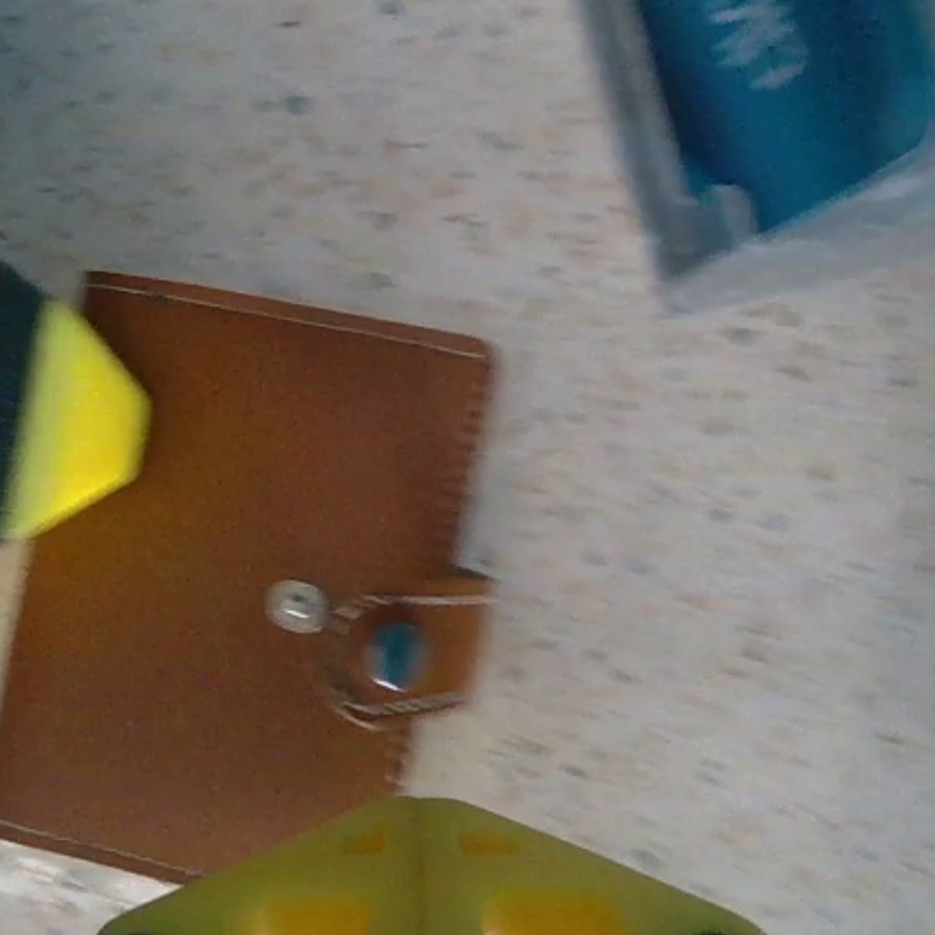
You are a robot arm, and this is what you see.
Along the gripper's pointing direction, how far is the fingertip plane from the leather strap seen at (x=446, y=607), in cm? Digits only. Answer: 6.4
